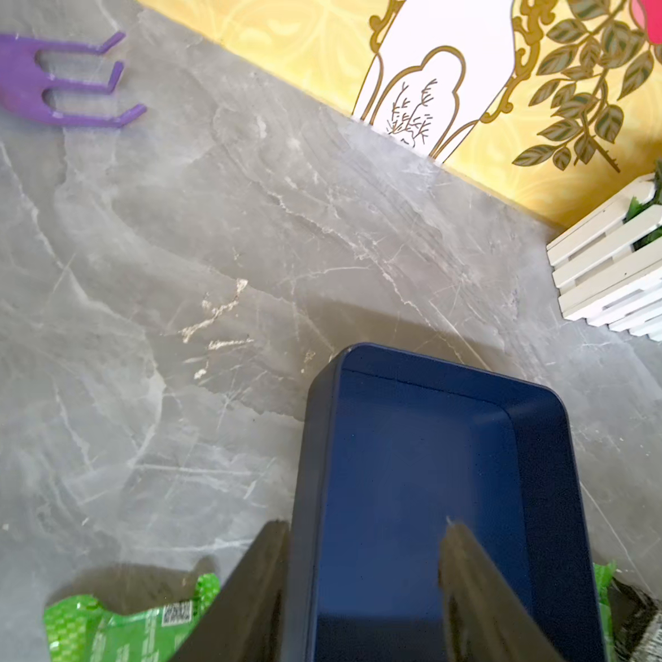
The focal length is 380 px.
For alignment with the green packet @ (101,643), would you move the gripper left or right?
left

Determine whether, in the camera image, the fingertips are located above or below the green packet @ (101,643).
above

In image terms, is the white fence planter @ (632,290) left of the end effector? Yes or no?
no

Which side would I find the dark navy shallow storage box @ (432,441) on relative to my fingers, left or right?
right

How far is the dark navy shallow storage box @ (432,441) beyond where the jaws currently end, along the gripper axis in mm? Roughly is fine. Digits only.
162

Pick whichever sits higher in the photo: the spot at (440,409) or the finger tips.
the spot at (440,409)

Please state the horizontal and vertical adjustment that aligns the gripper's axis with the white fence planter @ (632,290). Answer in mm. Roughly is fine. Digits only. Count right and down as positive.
268, 47

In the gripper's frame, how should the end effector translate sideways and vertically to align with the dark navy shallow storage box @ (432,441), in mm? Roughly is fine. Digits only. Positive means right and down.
58, 116

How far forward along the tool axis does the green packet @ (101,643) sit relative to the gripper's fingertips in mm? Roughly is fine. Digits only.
31

